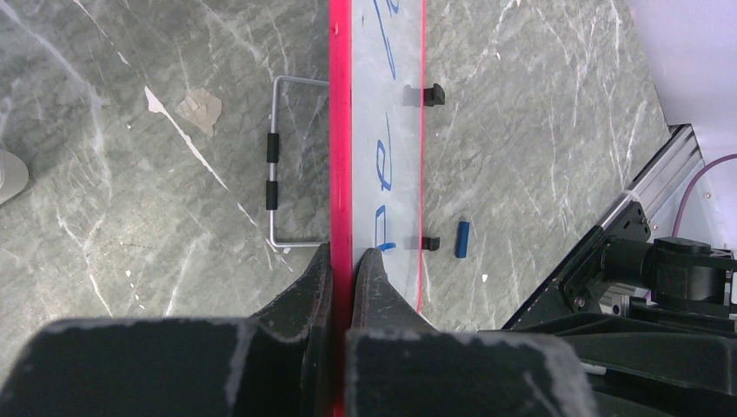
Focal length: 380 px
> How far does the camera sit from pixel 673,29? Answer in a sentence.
As far as I can tell, pixel 673,29 is 0.544 metres from the camera.
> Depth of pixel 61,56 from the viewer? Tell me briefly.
The z-distance from the camera to pixel 61,56 is 0.268 metres.
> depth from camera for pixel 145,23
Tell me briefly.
The distance from the camera to pixel 145,23 is 0.288 metres.
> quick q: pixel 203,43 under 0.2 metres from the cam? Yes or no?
No.
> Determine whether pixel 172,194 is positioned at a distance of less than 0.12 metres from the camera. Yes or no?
No.
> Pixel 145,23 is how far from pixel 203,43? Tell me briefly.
The estimated distance from pixel 145,23 to pixel 203,43 is 0.043 metres.
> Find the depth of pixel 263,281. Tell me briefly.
Looking through the camera, pixel 263,281 is about 0.341 metres away.
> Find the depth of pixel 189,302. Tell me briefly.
Pixel 189,302 sits 0.316 metres from the camera.
